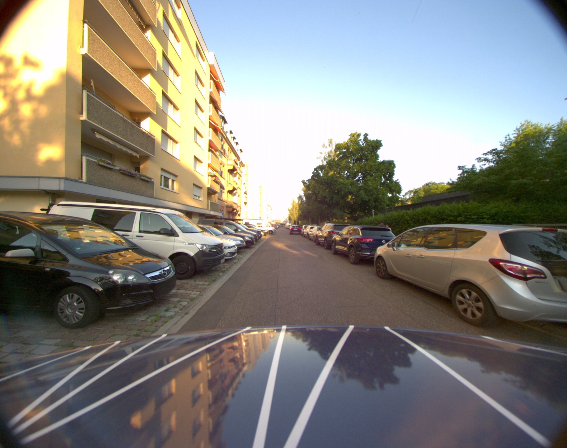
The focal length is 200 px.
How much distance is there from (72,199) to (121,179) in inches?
92.3

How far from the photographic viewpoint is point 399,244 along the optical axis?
5042mm

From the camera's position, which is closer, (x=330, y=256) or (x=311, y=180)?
(x=330, y=256)

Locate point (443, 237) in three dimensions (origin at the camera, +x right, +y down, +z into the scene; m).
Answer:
(3.08, 0.22, 3.85)

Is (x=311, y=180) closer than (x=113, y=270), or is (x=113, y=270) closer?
(x=113, y=270)

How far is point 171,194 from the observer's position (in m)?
15.3

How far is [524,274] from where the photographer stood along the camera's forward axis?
2.57m

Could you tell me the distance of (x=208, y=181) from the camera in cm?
2274

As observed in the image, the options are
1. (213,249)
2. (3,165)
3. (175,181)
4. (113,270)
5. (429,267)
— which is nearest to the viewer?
(113,270)

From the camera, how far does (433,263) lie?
380 centimetres

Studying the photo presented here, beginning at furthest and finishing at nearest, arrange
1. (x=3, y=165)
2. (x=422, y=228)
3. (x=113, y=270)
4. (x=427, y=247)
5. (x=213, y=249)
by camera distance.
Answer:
(x=422, y=228)
(x=3, y=165)
(x=213, y=249)
(x=427, y=247)
(x=113, y=270)

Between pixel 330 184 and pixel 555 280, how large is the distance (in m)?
23.9

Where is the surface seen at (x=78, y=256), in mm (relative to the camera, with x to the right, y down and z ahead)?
(-3576, 523, 3457)

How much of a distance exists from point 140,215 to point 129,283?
3007 millimetres

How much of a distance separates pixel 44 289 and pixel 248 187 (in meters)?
40.7

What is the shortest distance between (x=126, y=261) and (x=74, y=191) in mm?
6581

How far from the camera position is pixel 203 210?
20.1m

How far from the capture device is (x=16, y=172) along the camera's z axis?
7.74m

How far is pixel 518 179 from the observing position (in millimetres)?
9198

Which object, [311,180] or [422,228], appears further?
[311,180]

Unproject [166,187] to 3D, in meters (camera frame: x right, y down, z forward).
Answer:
(-9.24, -3.00, 15.59)

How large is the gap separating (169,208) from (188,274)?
34.0 ft

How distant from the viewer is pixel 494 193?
1195 cm
